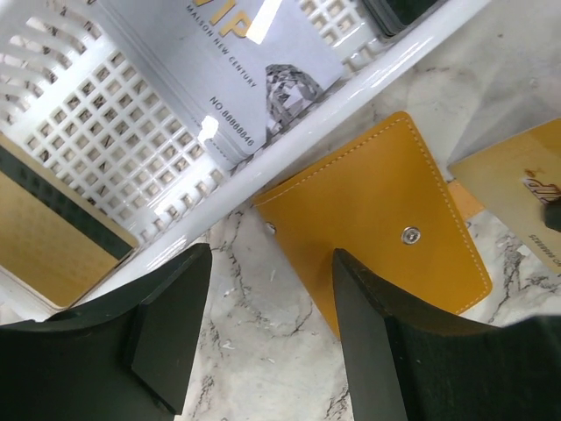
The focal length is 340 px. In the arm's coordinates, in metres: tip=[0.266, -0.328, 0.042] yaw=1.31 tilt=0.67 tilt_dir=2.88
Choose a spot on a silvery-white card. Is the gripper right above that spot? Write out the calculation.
Silvery-white card: pixel (237, 66)
Going straight down, the gripper lands at: (270, 241)
Error right in the picture ≈ -0.014 m
Error up in the picture ≈ 0.082 m
Picture right, in the arm's axes = (cos(yaw), sin(yaw)) = (cos(1.31), sin(1.31)) = (0.258, 0.966)
Picture up, in the arm's axes = (-sin(yaw), cos(yaw)) = (-0.966, 0.258)
Move = error right * picture right + error up * picture up = -0.014 * (0.258, 0.966) + 0.082 * (-0.966, 0.258) = (-0.083, 0.008) m
Goal = tip + move = (0.266, -0.328) + (-0.083, 0.008) = (0.183, -0.320) m
Distance to move = sqrt((-0.083)^2 + 0.008^2) = 0.083 m
Lined up (within 0.02 m)? 0.083 >= 0.02, so no
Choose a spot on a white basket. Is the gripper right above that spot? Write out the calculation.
White basket: pixel (81, 110)
Going straight down, the gripper lands at: (270, 241)
Error right in the picture ≈ -0.087 m
Error up in the picture ≈ 0.065 m
Picture right, in the arm's axes = (cos(yaw), sin(yaw)) = (cos(1.31), sin(1.31)) = (0.258, 0.966)
Picture up, in the arm's axes = (-sin(yaw), cos(yaw)) = (-0.966, 0.258)
Move = error right * picture right + error up * picture up = -0.087 * (0.258, 0.966) + 0.065 * (-0.966, 0.258) = (-0.085, -0.067) m
Goal = tip + move = (0.266, -0.328) + (-0.085, -0.067) = (0.181, -0.395) m
Distance to move = sqrt((-0.085)^2 + (-0.067)^2) = 0.108 m
Lined up (within 0.02 m)? 0.108 >= 0.02, so no
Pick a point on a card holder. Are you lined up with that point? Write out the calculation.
Card holder: pixel (377, 201)
Going straight down, the gripper lands at: (270, 241)
Error right in the picture ≈ 0.049 m
Error up in the picture ≈ 0.022 m
Picture right, in the arm's axes = (cos(yaw), sin(yaw)) = (cos(1.31), sin(1.31)) = (0.258, 0.966)
Picture up, in the arm's axes = (-sin(yaw), cos(yaw)) = (-0.966, 0.258)
Move = error right * picture right + error up * picture up = 0.049 * (0.258, 0.966) + 0.022 * (-0.966, 0.258) = (-0.009, 0.053) m
Goal = tip + move = (0.266, -0.328) + (-0.009, 0.053) = (0.257, -0.275) m
Distance to move = sqrt((-0.009)^2 + 0.053^2) = 0.054 m
Lined up (within 0.02 m)? 0.054 >= 0.02, so no
